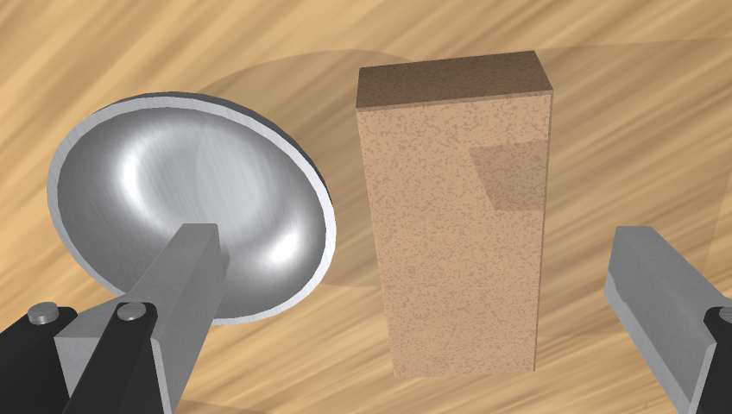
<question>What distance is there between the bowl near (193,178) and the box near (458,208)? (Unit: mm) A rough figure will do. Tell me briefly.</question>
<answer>Roughly 85 millimetres.</answer>
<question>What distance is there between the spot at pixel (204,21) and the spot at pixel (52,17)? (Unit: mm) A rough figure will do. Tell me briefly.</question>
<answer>Roughly 42 millimetres.</answer>
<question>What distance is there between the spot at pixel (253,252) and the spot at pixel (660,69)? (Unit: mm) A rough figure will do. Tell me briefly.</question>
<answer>Roughly 139 millimetres.</answer>
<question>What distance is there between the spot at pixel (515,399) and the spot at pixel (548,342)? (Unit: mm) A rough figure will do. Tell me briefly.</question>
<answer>Roughly 37 millimetres.</answer>
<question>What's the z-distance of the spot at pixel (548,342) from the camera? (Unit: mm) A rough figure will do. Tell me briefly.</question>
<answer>241 millimetres.</answer>
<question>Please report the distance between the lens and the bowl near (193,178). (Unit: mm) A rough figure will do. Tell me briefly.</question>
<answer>Close to 195 millimetres.</answer>
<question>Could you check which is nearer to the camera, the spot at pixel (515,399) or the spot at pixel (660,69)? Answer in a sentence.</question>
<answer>The spot at pixel (660,69) is closer to the camera.</answer>
